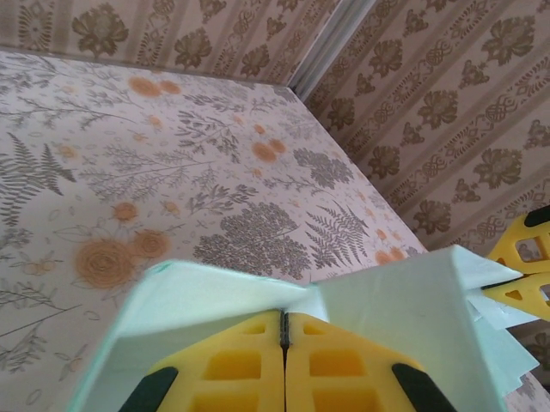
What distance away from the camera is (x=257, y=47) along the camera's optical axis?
60.8 cm

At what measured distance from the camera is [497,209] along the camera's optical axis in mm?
549

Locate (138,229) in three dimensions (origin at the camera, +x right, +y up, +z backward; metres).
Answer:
(-0.126, -0.021, -0.302)

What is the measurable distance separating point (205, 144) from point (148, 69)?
0.15 meters

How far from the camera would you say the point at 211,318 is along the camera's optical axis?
0.09m

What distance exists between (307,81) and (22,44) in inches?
19.93

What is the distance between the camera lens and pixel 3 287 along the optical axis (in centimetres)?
22.0

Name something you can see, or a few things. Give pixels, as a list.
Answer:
- paper box (395, 300)

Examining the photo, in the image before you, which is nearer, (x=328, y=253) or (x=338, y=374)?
(x=338, y=374)

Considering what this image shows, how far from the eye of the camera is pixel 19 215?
25.4 cm

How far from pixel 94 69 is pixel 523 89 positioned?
60.2 cm

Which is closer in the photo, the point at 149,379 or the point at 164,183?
the point at 149,379

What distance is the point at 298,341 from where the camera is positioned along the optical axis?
7.3cm

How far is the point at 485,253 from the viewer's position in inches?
22.51

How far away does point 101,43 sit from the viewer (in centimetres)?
43.9

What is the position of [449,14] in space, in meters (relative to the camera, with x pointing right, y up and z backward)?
(0.284, 0.318, -0.547)

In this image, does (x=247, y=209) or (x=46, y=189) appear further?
(x=247, y=209)

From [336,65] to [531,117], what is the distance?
0.37 m
